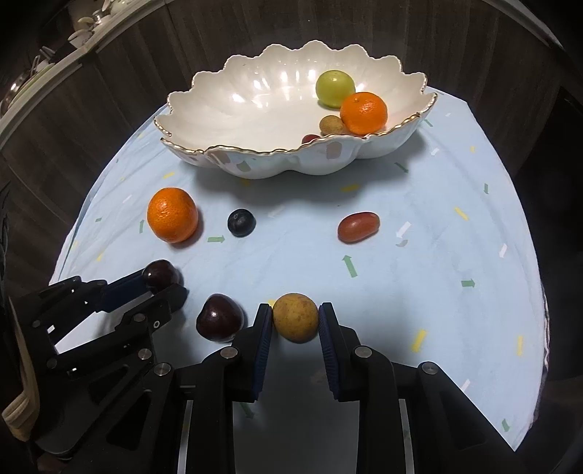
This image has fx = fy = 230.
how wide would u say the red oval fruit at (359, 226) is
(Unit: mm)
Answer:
18 millimetres.
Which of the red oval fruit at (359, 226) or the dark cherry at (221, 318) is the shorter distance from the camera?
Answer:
The dark cherry.
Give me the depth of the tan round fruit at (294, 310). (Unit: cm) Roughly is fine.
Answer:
11 centimetres.
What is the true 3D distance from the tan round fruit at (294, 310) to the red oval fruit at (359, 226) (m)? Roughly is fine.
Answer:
0.07 metres.
